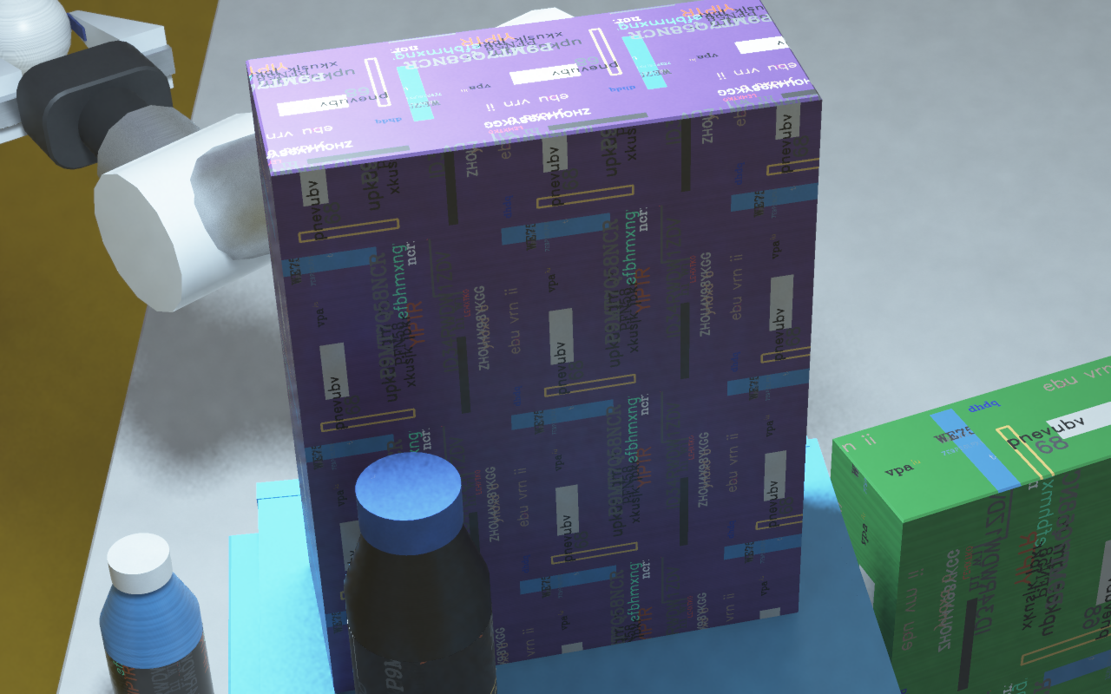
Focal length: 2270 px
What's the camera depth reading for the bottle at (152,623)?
around 1.10 metres
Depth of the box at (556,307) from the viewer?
around 0.67 metres
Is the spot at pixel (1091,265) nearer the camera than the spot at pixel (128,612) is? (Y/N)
N
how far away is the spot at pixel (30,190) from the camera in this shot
around 2.74 metres
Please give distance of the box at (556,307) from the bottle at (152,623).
around 0.50 metres
